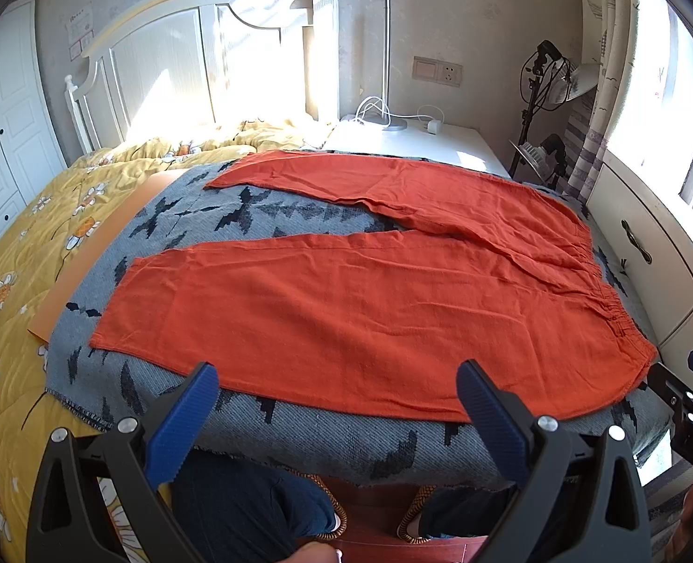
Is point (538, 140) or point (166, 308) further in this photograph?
point (538, 140)

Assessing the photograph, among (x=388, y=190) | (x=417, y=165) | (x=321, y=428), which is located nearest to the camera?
(x=321, y=428)

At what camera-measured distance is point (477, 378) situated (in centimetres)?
9.2

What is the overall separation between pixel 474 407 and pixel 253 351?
23.6cm

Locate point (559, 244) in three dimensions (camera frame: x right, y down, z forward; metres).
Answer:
(0.364, -0.063, 0.392)

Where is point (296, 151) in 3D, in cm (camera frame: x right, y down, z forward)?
(-11.6, -30.3, 61.9)

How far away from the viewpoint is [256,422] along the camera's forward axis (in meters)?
0.232

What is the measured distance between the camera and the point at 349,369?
0.268m

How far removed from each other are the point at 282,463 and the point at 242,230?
0.329 metres

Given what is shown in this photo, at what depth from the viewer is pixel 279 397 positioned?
24.6 centimetres

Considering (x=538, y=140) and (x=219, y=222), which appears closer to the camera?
(x=219, y=222)

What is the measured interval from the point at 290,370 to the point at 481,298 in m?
0.235

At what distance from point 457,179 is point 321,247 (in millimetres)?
346

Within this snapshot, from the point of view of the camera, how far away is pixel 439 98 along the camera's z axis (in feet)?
2.848

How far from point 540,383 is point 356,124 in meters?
0.918

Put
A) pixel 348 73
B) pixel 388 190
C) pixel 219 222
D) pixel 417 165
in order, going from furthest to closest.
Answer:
pixel 348 73 → pixel 417 165 → pixel 388 190 → pixel 219 222

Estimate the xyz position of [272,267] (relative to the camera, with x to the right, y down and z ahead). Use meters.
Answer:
(-0.094, -0.018, 0.356)

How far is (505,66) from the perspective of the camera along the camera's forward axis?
698 mm

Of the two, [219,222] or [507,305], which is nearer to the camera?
[507,305]

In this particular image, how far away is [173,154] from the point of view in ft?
2.782

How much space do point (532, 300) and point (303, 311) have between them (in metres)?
0.290

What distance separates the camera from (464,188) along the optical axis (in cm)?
50.9

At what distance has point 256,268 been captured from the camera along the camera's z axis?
354mm
